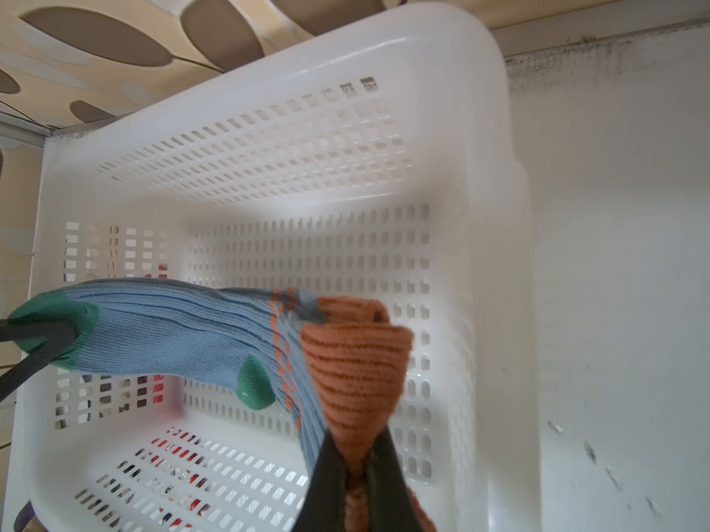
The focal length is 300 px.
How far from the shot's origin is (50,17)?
233 millimetres

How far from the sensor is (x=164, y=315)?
0.203 metres

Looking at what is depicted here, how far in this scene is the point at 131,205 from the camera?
274 millimetres

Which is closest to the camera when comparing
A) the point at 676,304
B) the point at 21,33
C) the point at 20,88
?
the point at 676,304

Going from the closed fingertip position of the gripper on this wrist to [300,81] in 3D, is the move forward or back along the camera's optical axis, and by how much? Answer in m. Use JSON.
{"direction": "forward", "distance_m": 0.038}

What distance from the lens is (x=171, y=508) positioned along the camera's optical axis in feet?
0.689

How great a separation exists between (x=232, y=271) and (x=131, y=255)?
113 millimetres

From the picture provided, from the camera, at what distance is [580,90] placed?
17.6cm

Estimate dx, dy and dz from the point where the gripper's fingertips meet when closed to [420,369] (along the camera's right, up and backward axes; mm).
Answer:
(47, -15, -109)

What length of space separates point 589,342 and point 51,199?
39.4cm

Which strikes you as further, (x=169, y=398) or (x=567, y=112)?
(x=169, y=398)

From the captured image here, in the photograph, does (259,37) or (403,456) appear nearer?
(403,456)

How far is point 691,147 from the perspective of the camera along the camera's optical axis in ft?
0.510

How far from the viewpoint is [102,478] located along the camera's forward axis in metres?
0.236

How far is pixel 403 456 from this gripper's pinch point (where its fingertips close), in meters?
0.138

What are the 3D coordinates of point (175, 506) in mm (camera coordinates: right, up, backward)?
(-129, -161, -211)

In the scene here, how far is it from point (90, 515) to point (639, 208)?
0.395 m

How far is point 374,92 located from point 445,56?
0.036m

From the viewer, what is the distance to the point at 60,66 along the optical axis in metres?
0.293

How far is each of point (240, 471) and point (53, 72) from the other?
426 millimetres

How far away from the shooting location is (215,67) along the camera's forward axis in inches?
10.44

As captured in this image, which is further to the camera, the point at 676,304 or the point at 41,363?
the point at 41,363

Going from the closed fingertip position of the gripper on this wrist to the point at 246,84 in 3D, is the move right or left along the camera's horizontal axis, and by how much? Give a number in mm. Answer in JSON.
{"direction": "left", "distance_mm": 50}

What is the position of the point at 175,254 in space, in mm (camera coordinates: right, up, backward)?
(-193, 12, -314)

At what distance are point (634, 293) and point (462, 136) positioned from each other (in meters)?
0.135

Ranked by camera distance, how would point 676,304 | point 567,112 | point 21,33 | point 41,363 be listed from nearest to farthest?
point 676,304
point 567,112
point 41,363
point 21,33

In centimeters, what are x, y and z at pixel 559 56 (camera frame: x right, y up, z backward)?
(12.1, 11.6, -18.1)
